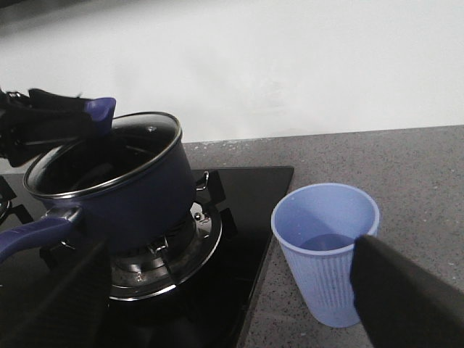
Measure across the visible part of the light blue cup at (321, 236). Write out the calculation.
Physical span ≈ 10.9 cm
Opposite edges: (307, 306), (333, 182)
Apparent span = √((333 − 307)² + (306 − 182)²) = 127 px
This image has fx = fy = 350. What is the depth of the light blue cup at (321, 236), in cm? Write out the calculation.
Distance = focal length × physical span ÷ apparent span = 350 × 10.9 ÷ 127 = 30.0 cm
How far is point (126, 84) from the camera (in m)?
0.656
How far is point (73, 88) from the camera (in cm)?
70.0
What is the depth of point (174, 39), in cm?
57.8
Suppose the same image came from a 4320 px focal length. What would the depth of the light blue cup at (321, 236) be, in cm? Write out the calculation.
Distance = focal length × physical span ÷ apparent span = 4320 × 10.9 ÷ 127 = 370.8 cm
